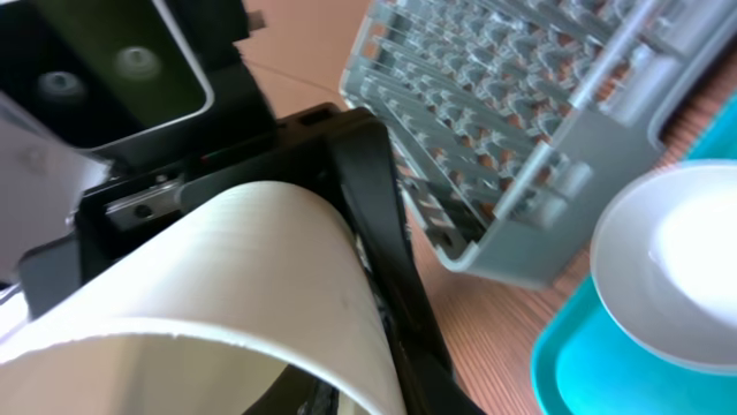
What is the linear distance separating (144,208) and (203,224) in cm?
5.7

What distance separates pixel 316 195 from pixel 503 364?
0.336 metres

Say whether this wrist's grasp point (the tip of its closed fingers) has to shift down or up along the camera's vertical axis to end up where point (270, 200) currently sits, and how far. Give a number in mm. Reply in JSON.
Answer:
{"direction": "up", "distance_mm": 37}

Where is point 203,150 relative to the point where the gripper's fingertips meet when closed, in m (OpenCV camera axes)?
(-0.055, -0.054, 0.033)

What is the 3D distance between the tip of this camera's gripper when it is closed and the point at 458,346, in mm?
380

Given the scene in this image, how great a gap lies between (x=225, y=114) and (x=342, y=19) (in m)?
0.664

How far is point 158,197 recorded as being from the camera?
0.128 metres

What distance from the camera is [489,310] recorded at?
16.04 inches

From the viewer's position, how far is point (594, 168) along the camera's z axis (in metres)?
0.279

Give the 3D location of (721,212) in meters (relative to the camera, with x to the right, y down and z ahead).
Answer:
(0.234, 0.004, 0.244)

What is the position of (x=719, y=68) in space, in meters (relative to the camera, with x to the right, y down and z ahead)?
(0.258, -0.100, 0.271)

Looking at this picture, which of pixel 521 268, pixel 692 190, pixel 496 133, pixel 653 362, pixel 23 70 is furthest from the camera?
pixel 496 133

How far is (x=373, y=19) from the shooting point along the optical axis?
2.121 feet

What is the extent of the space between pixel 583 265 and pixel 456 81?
295mm

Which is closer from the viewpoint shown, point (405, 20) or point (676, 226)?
point (676, 226)

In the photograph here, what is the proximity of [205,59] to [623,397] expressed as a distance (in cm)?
34.7

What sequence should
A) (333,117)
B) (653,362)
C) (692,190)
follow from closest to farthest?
(333,117)
(692,190)
(653,362)

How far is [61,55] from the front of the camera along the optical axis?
0.088 meters

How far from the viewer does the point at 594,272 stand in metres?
0.268

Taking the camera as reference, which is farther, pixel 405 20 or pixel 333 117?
pixel 405 20

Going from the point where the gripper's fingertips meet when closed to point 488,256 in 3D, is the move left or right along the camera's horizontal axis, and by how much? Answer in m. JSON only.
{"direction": "right", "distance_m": 0.102}

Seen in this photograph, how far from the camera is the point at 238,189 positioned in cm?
11.5

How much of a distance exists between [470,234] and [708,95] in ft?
0.699

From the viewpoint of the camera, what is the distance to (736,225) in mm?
237

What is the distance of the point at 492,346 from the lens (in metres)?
0.394

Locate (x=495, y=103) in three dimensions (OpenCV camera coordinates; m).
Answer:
(0.155, -0.122, 0.441)

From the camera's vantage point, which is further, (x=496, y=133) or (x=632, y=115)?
(x=496, y=133)
